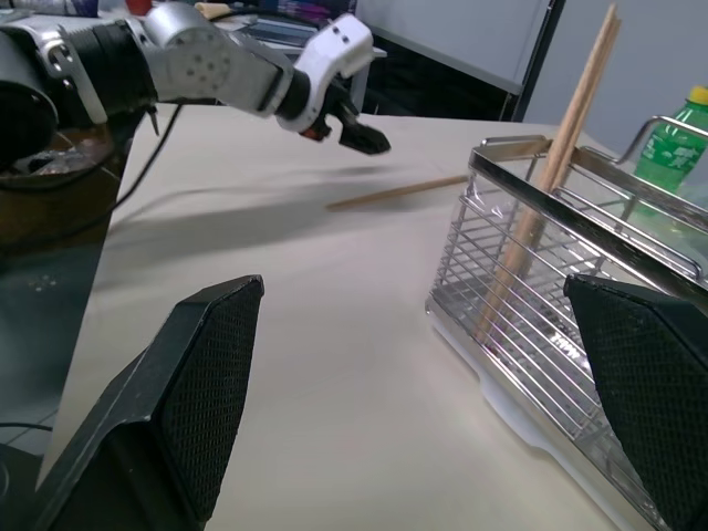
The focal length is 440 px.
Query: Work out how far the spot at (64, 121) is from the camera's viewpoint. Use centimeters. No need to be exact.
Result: 30 centimeters.
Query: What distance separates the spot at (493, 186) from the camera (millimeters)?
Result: The spot at (493, 186) sits about 286 millimeters away.
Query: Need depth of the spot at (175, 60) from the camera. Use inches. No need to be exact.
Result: Close to 13 inches.
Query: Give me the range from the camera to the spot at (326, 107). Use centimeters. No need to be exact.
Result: I'd estimate 45 centimeters.
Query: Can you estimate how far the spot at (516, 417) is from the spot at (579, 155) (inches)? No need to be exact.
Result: Around 7 inches, point to point.
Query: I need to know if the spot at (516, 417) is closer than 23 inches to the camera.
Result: yes
